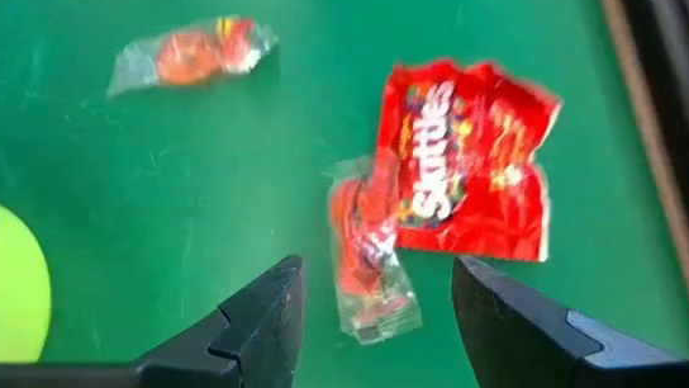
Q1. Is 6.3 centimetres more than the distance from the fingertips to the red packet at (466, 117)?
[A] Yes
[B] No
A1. B

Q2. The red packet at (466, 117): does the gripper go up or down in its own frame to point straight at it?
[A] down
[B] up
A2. B

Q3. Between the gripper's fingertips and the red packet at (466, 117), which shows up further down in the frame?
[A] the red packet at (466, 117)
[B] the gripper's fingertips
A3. B

